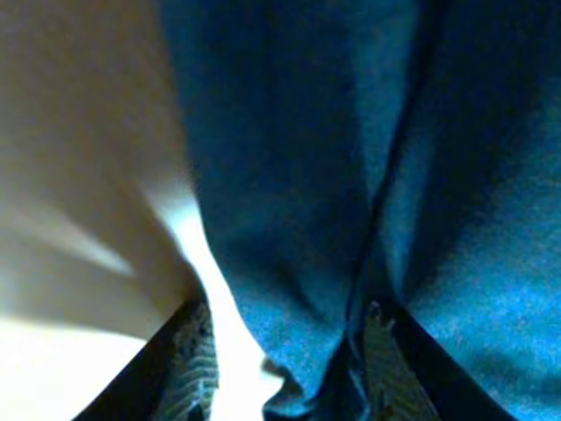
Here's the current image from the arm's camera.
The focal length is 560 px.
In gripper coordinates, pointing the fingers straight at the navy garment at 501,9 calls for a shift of 0.034 metres to the right and 0.051 metres up.
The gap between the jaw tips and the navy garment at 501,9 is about 0.063 metres.
